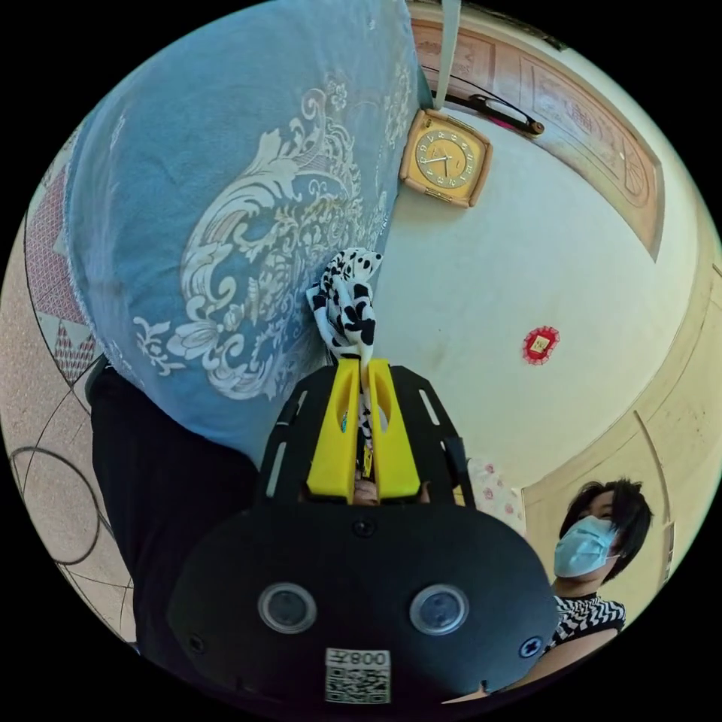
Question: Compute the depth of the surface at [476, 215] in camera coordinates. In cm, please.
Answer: 73 cm

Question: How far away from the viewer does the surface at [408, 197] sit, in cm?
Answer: 75 cm

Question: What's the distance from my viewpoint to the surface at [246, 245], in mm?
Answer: 128 mm

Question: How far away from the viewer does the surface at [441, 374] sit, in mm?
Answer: 1344 mm

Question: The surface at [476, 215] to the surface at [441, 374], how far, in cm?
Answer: 95 cm

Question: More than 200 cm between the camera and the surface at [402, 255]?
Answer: No

